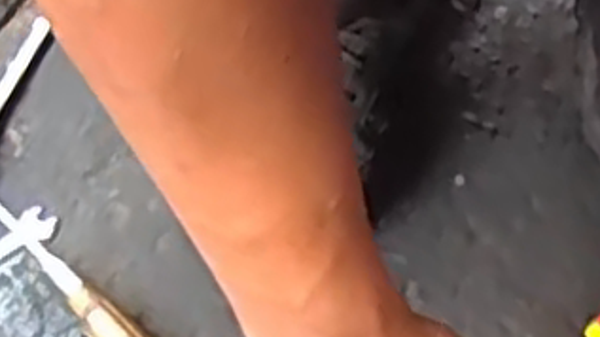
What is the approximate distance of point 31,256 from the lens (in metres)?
0.710

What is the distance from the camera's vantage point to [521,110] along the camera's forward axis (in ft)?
2.509

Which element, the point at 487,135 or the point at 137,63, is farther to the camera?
the point at 487,135

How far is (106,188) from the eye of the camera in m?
0.731

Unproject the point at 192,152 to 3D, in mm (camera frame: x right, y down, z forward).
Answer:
(-33, -5, 366)

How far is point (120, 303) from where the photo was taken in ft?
2.296

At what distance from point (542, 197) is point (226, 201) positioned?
397mm

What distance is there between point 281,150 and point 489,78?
1.406 ft

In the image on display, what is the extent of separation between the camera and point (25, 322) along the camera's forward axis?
694 mm

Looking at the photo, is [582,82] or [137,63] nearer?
[137,63]

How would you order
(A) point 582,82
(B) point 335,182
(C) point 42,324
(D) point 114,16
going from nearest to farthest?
(D) point 114,16, (B) point 335,182, (C) point 42,324, (A) point 582,82

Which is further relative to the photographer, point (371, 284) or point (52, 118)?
point (52, 118)

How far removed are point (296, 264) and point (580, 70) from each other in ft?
1.406

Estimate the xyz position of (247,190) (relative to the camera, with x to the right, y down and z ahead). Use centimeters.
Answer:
(-1.7, 0.7, 37.4)

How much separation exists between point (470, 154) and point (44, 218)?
0.862 ft

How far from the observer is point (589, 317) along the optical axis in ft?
2.299

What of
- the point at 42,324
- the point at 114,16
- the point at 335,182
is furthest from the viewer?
the point at 42,324

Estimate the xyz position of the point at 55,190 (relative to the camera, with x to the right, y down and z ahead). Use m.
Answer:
(-0.148, 0.013, 0.725)

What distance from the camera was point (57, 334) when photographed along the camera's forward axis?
27.28 inches

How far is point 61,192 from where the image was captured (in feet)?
2.382

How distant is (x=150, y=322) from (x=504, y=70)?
278 mm

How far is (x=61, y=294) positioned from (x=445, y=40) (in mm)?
293

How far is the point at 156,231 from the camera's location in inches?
28.38
